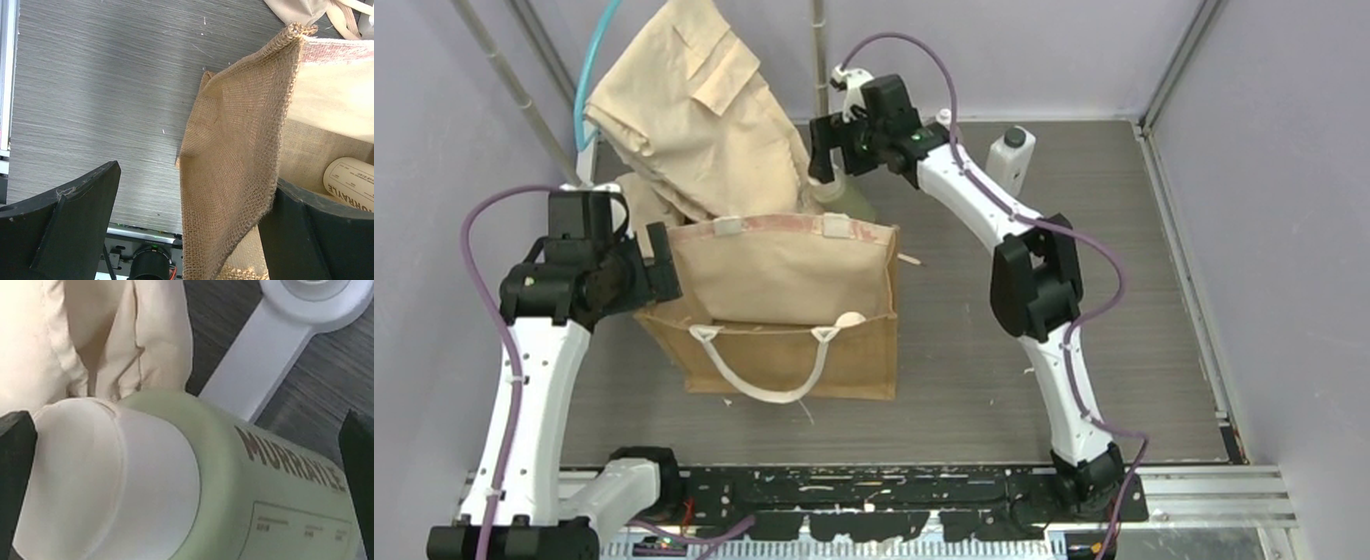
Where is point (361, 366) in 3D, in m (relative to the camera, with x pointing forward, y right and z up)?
(0.263, 0.088, 0.027)

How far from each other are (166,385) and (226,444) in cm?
7.0

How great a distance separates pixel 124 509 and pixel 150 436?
2.0 cm

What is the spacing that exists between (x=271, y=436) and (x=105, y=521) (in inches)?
3.32

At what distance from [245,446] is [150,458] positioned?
0.037 meters

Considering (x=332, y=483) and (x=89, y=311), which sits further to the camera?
(x=332, y=483)

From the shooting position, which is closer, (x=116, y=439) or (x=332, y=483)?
(x=116, y=439)

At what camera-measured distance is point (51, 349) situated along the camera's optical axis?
0.613ft

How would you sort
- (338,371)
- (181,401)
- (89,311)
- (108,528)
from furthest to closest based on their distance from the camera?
(338,371) > (89,311) > (181,401) > (108,528)

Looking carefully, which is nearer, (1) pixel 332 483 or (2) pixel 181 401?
(2) pixel 181 401

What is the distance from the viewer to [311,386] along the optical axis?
0.270 metres

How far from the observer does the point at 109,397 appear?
0.225 meters

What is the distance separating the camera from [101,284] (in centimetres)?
18.1

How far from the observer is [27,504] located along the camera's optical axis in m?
0.142

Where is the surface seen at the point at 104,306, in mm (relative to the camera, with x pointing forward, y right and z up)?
(189, -30, 41)

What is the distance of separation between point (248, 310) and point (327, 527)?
0.124 metres

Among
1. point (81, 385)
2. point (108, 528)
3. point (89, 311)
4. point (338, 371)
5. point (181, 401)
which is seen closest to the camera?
point (108, 528)

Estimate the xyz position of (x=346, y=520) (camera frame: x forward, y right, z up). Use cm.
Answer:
(22.9, 6.8, -4.2)

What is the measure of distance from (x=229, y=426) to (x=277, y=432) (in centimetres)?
12.2

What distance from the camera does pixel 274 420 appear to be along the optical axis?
0.276m

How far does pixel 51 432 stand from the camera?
143 mm

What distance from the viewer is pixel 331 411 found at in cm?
26.8

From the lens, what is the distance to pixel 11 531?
0.449 ft
